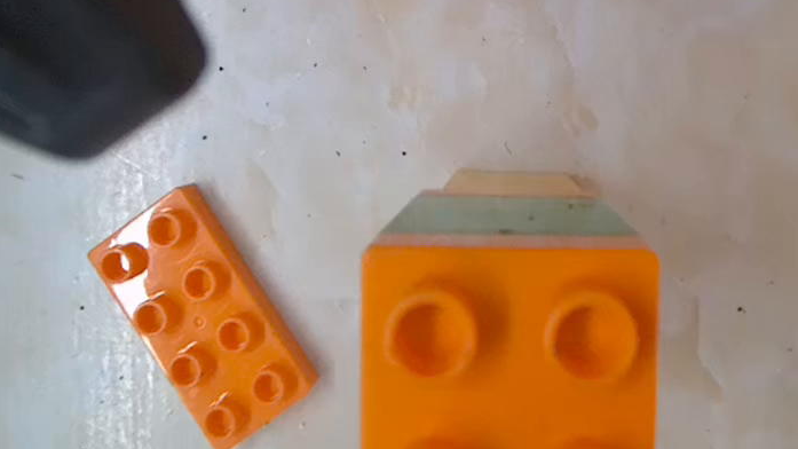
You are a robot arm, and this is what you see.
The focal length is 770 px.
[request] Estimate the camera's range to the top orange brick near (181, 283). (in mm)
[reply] Around 209 millimetres.
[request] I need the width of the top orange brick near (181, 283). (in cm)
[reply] Close to 3.4 centimetres.
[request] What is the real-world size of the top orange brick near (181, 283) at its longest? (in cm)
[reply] Estimated 6.4 centimetres.
